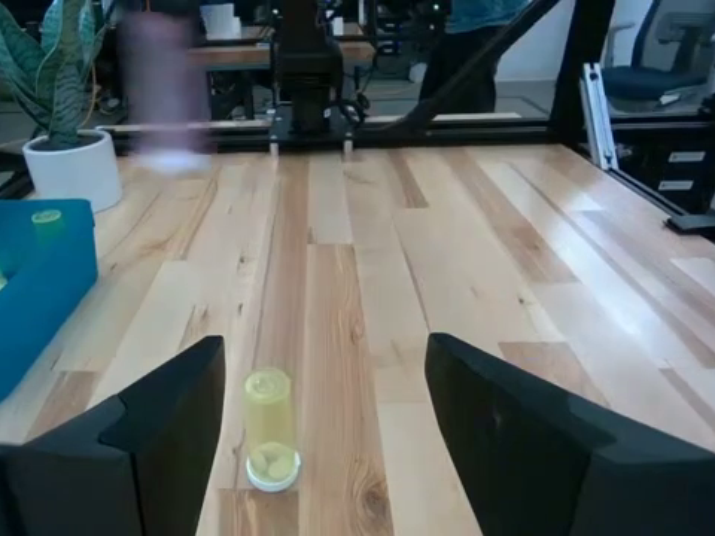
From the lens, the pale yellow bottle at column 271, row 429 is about 22.4 cm away.
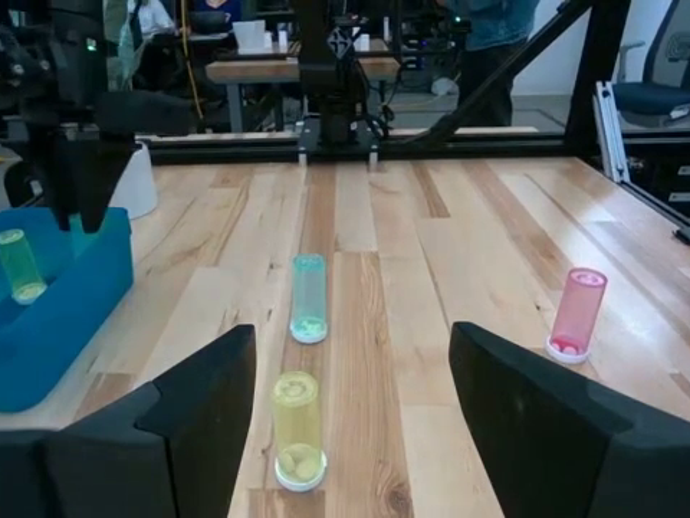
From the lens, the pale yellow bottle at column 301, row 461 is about 23.7 cm away.
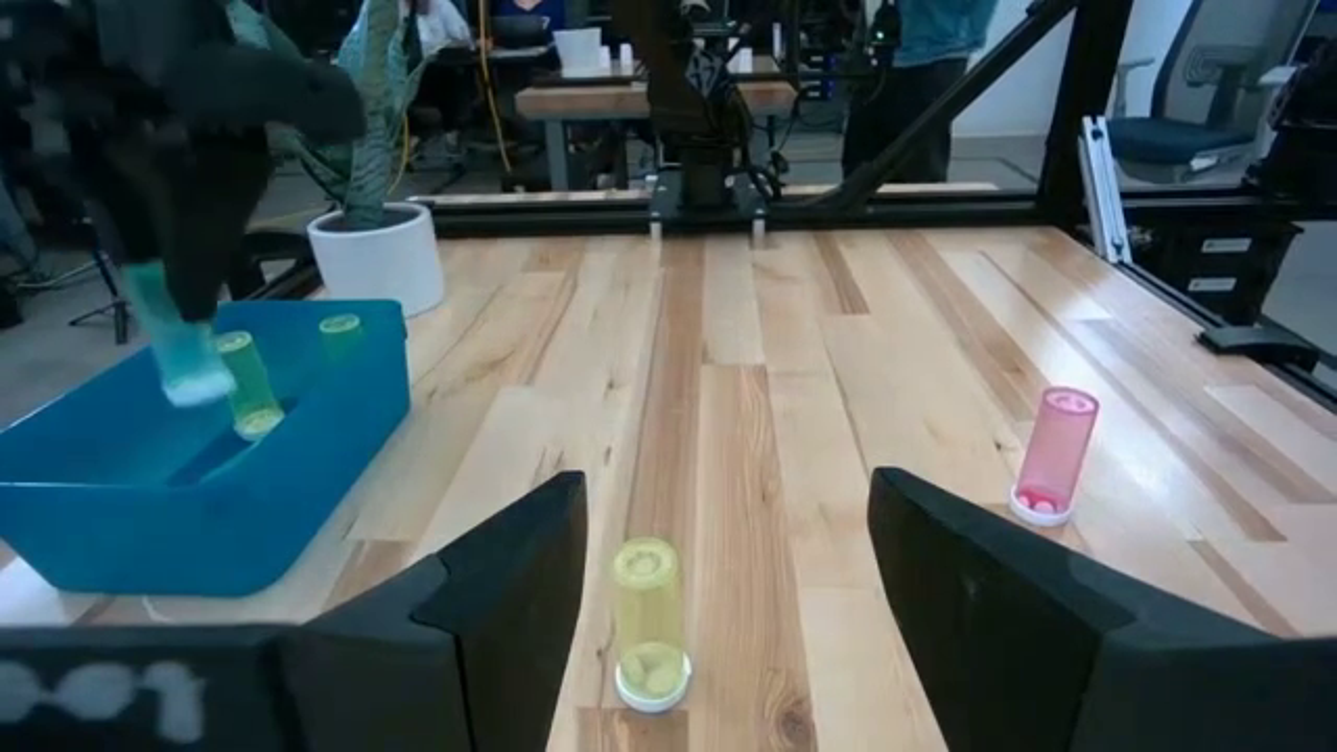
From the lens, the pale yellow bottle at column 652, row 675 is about 24.0 cm away.
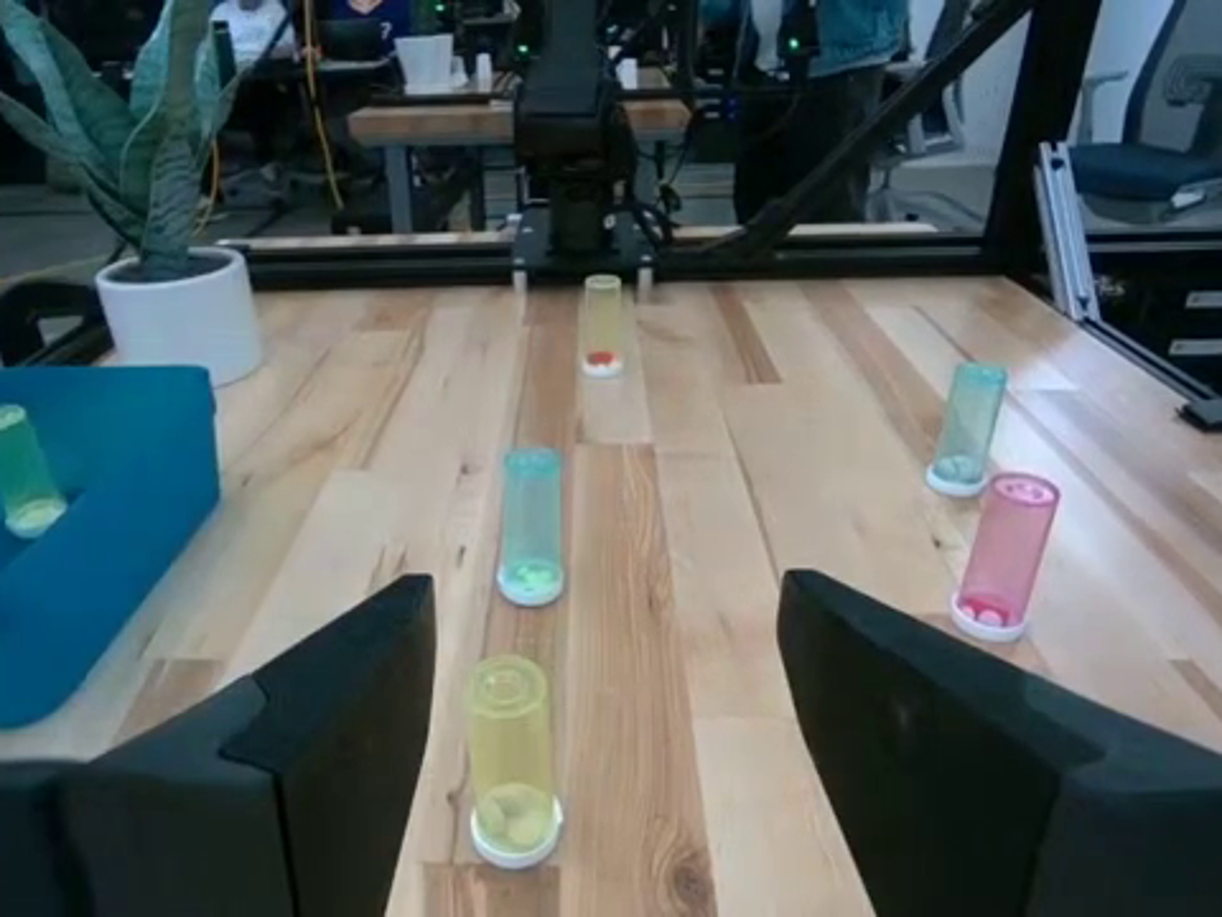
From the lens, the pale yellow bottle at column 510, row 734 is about 22.1 cm away.
